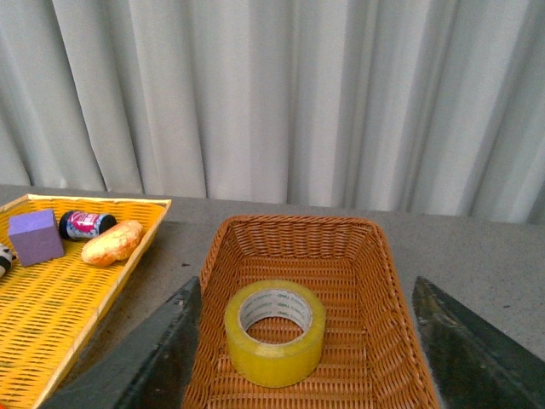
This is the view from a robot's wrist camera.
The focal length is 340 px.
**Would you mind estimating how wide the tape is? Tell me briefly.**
Measured across, the tape comes to 0.102 m.

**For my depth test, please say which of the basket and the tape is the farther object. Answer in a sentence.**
Measured from the camera, the farther of the basket and the tape is the basket.

